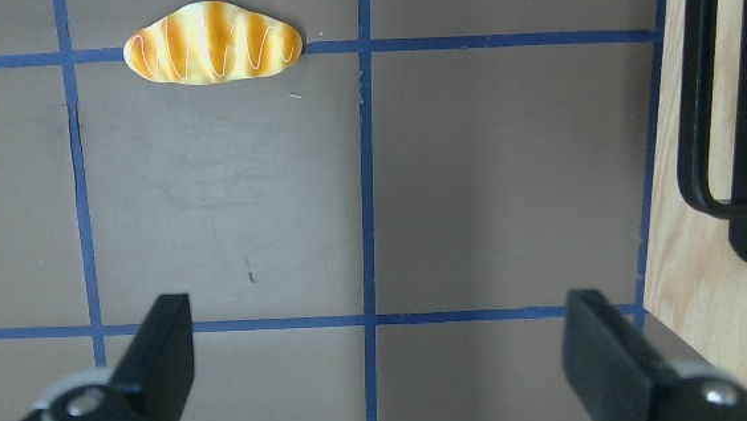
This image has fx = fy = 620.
Prompt: What's the roll at x=215, y=45's width? I need it in cm. Round it.
Response: 6 cm

Prompt: What's the physical length of the roll at x=215, y=45? I need it in cm. Round it.
Response: 14 cm

Prompt: What's the distance from my viewpoint to the roll at x=215, y=45? I need it in cm. Round it.
Response: 47 cm

